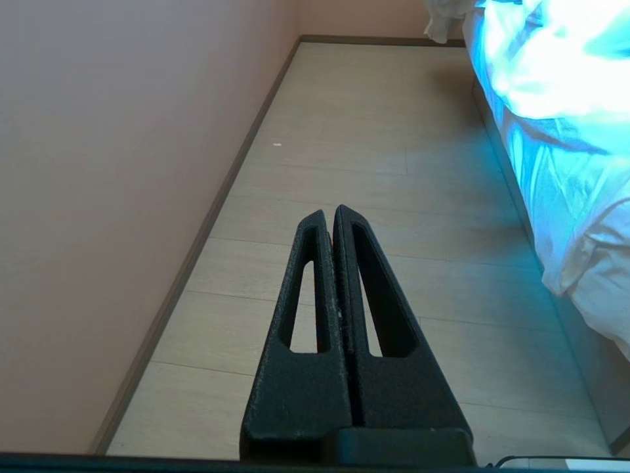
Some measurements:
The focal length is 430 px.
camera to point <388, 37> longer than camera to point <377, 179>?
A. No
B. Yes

B

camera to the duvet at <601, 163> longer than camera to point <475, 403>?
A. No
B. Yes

A

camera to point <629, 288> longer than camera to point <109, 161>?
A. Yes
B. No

B

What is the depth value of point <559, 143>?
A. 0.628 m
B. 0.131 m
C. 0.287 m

A

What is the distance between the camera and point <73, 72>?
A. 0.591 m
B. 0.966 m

A

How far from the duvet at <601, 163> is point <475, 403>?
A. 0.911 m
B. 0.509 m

B

